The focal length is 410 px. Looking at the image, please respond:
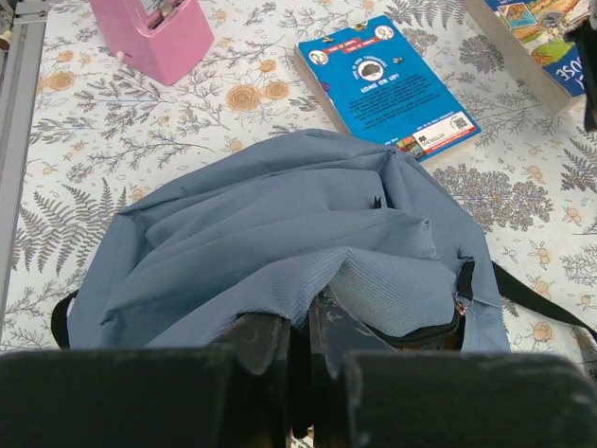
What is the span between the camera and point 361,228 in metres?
0.234

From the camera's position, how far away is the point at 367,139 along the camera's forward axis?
16.99 inches

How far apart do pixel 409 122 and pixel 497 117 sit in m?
0.116

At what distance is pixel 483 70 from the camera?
49.3 cm

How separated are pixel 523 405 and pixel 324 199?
270 millimetres

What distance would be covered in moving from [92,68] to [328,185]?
1.212 feet

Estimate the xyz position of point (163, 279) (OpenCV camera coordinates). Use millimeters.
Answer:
(-76, 31, 229)

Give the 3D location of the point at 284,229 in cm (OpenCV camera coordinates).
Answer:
(-0.8, 0.3, 22.9)

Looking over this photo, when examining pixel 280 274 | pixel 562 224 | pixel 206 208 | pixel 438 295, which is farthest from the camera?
pixel 562 224

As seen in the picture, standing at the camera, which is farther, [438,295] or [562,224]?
[562,224]

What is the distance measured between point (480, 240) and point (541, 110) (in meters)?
0.257

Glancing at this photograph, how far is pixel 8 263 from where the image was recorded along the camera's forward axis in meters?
0.416

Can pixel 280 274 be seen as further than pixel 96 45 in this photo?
No

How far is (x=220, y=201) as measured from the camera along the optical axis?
304 millimetres

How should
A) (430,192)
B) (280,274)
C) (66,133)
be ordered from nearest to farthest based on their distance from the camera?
1. (280,274)
2. (430,192)
3. (66,133)

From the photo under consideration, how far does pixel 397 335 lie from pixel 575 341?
274 mm

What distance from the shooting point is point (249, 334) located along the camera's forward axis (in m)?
0.085

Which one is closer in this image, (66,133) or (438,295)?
(438,295)

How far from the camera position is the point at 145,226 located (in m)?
0.343

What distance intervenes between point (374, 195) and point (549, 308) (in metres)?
0.208

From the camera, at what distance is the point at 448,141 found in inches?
16.94

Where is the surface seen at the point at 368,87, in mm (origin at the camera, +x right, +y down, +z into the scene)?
(79, -154, 458)

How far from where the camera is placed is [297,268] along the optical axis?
0.133 metres
